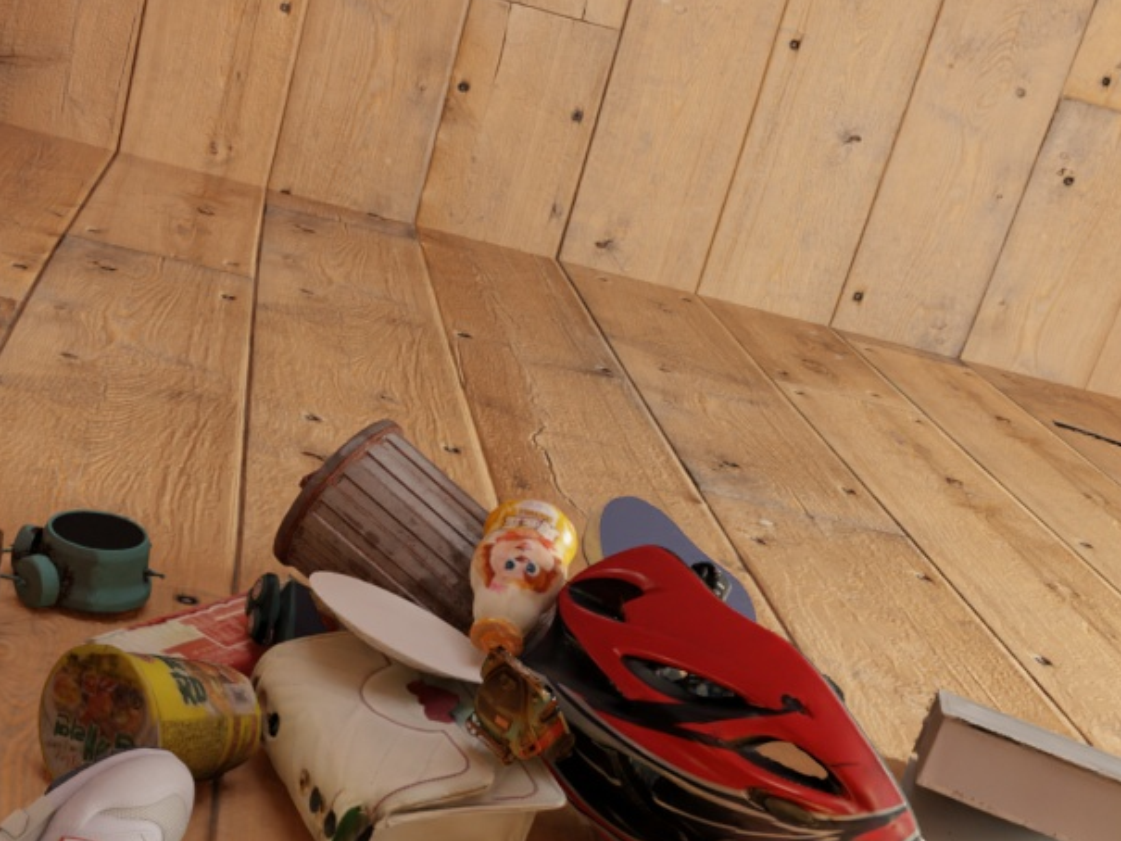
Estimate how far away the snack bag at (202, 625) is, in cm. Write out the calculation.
Edge pixels: (90, 640), (335, 625)
Actual size: about 17.1 cm
Size in pixels = sqrt((335 - 90)^2 + (640 - 625)^2) = 245 px
Focal length: about 1700 px
Depth = focal length * actual size / size in pixels = 1700 * 17.1 / 245 = 118.7 cm
